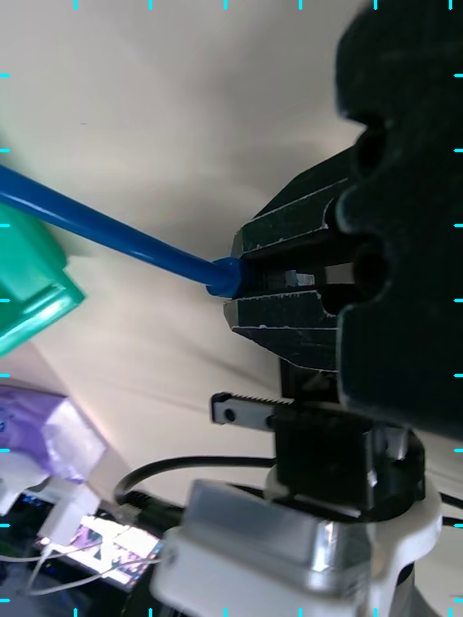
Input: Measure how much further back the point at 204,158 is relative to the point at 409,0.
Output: 10 cm
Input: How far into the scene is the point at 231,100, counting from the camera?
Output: 13 cm
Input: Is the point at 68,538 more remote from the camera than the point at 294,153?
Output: yes
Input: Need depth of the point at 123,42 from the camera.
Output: 13 cm
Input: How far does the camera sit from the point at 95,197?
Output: 18 cm
